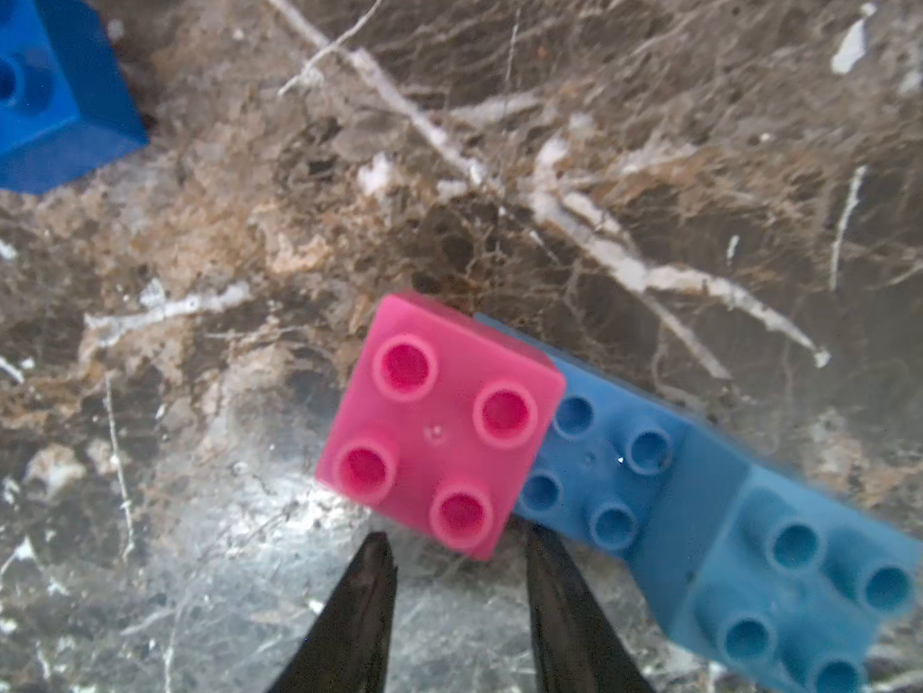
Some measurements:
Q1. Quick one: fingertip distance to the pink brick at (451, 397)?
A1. 46 mm

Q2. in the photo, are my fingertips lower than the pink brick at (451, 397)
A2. yes

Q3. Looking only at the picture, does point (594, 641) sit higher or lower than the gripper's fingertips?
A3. lower

